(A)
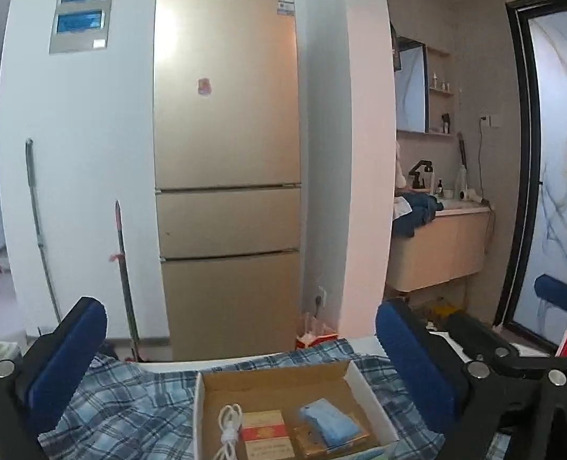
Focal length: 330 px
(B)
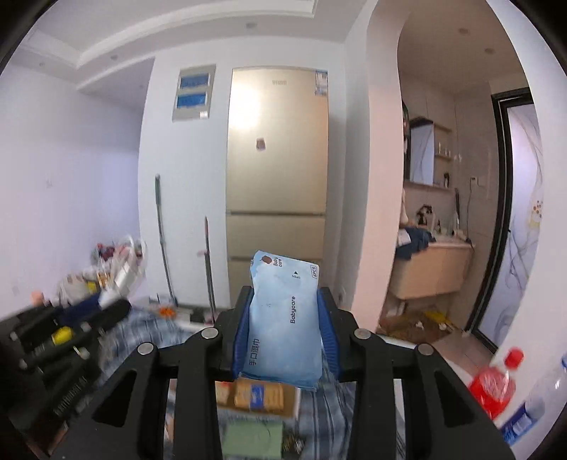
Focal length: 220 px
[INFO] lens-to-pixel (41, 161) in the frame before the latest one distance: 4.1ft
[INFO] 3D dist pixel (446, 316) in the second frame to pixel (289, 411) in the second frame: 7.0ft
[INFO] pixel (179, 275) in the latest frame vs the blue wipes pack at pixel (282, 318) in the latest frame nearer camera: The blue wipes pack at pixel (282, 318) in the latest frame
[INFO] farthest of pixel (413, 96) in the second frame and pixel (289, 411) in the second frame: Pixel (413, 96) in the second frame
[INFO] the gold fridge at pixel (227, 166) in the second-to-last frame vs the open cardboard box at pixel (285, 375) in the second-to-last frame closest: The open cardboard box
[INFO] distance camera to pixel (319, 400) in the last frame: 1.1ft
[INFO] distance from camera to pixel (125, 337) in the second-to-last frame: 5.3ft
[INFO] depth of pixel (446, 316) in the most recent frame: 5.3ft
